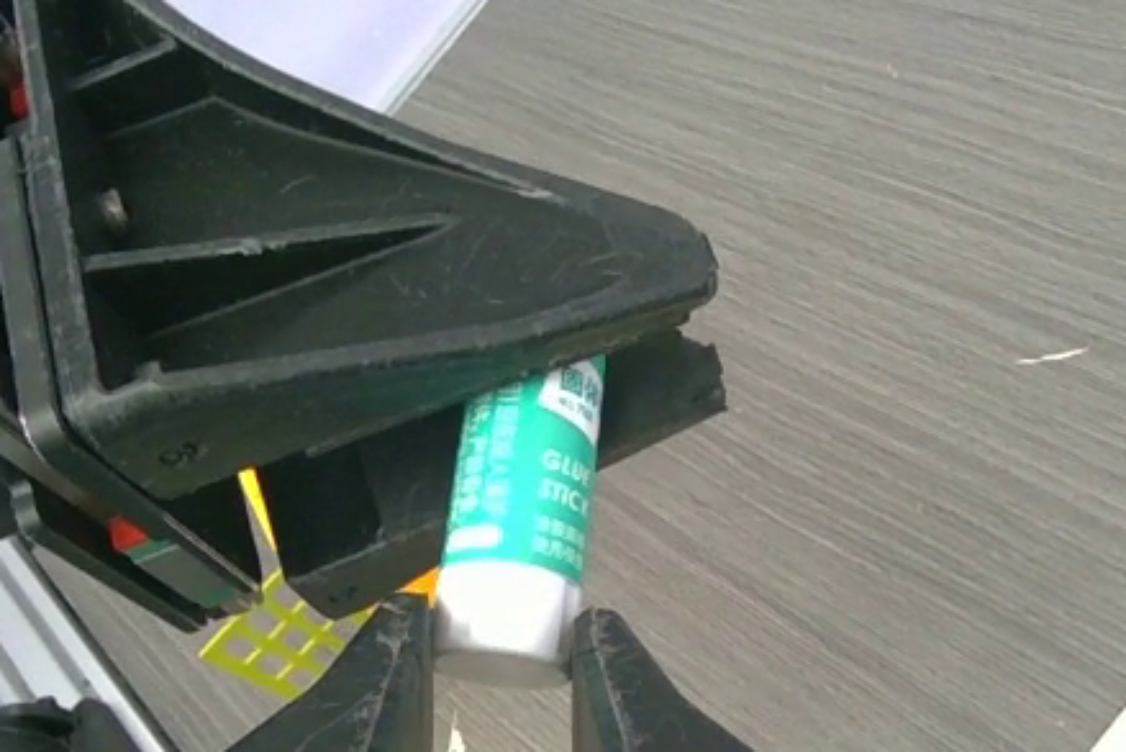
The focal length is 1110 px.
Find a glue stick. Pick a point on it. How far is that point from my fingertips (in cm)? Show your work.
Where the fingertips would meet: pixel (502, 634), depth ≈ 14.9 cm
Glue stick: pixel (527, 458), depth ≈ 14.3 cm
Ahead = object depth - fingertip depth = 14.3 - 14.9 = -0.6 cm
Right of the fingertips ≈ 0.3 cm
Down from the fingertips ≈ -2.3 cm
Total distance = √(ahead² + right² + down²) = √((-0.6)² + 0.3² + (-2.3)²) = 2.4 cm
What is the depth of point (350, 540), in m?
0.18
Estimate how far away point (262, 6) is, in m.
0.68
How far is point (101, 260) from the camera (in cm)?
13.8
